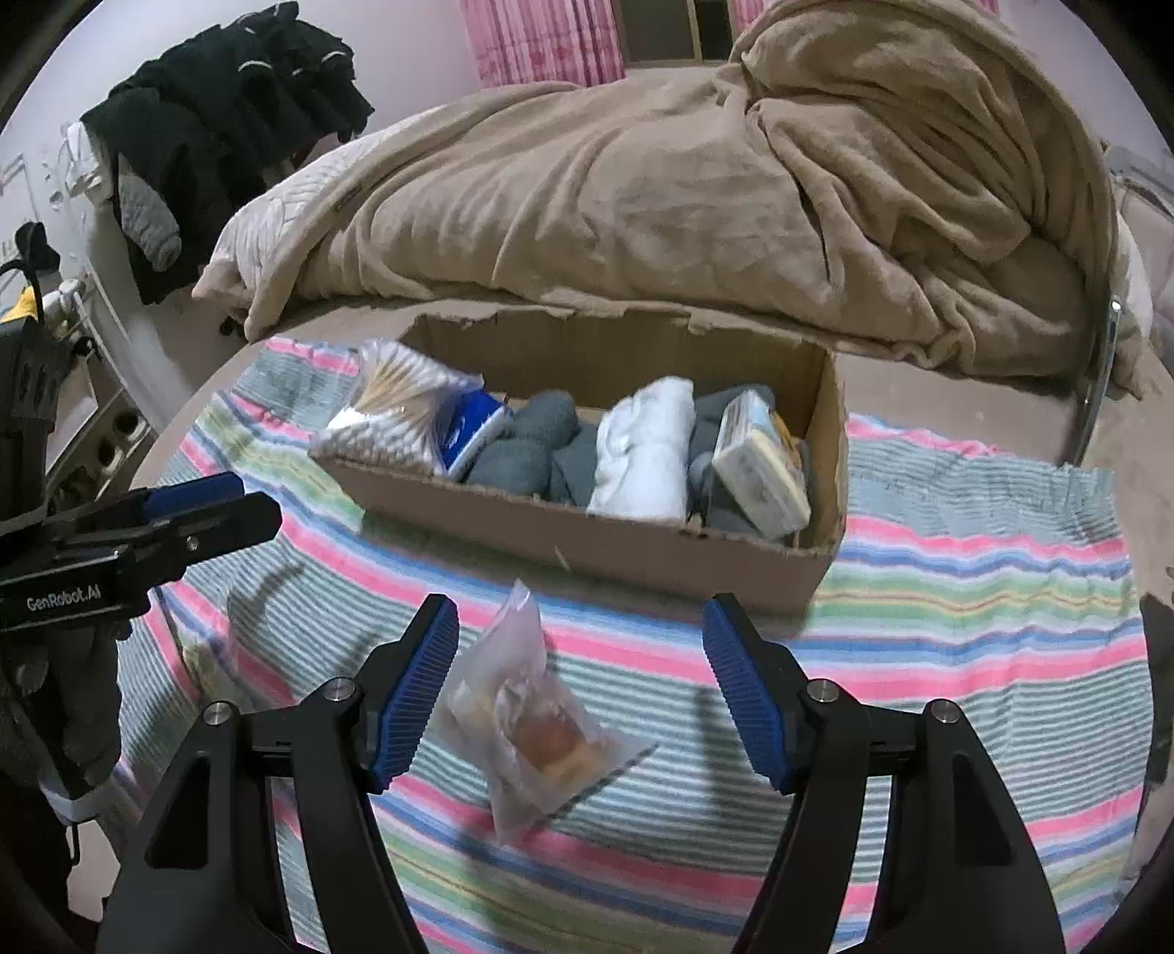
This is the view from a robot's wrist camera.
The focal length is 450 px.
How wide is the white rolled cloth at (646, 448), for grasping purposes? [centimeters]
4.2 centimeters

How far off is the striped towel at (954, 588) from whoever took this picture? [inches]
6.5 inches

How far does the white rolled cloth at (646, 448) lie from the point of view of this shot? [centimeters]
18.2 centimeters

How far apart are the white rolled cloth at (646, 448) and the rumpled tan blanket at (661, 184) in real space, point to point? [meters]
0.298 meters

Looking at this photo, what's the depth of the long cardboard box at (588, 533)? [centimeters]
17.0 centimeters

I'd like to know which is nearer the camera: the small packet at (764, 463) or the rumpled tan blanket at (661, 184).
The small packet

